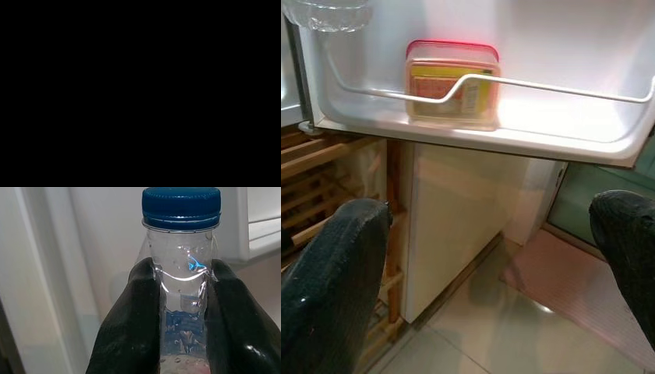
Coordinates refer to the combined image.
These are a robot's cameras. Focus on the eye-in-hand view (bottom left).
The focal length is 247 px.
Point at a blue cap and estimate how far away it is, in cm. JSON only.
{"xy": [181, 205], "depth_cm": 7.6}
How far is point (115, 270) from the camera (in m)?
0.203
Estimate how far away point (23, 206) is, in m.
0.151
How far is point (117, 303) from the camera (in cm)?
7.2
